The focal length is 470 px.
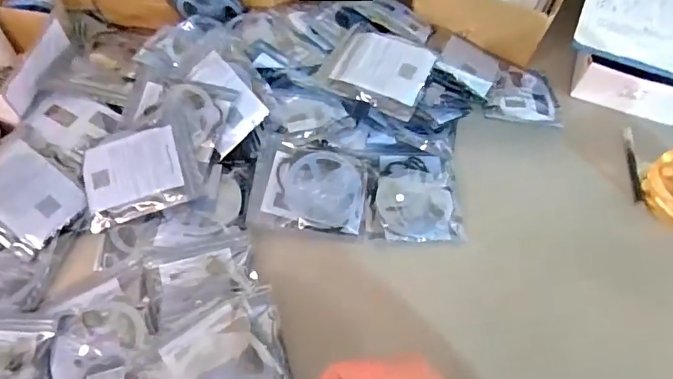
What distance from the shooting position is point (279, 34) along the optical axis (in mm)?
680

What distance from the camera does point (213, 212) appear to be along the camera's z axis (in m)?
0.601

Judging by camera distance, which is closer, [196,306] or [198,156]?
[196,306]

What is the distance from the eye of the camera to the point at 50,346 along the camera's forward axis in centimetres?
50.9

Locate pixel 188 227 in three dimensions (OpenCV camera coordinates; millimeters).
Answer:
(-186, 48, 585)

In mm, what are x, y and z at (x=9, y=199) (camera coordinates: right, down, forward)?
(-389, 12, 553)

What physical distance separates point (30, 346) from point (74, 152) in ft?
0.793

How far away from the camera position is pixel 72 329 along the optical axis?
0.520 metres

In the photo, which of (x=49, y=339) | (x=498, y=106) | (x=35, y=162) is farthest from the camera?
(x=498, y=106)

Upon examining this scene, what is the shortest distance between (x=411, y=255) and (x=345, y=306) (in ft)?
0.353

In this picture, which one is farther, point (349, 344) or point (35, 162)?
point (35, 162)

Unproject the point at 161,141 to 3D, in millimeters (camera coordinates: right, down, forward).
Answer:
(-222, -61, 590)

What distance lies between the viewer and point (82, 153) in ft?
1.987

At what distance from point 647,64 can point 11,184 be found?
885mm

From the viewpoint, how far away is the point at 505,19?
0.810m

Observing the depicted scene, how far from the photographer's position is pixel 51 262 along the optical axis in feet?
1.840

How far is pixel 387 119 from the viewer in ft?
2.158

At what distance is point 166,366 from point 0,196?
293 mm

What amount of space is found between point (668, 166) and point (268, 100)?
1.815 feet

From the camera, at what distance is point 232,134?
1.976 ft

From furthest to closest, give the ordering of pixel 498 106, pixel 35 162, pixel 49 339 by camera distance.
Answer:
pixel 498 106 → pixel 35 162 → pixel 49 339

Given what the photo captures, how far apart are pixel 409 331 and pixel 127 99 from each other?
0.490 meters

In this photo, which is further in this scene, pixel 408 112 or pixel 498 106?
pixel 498 106
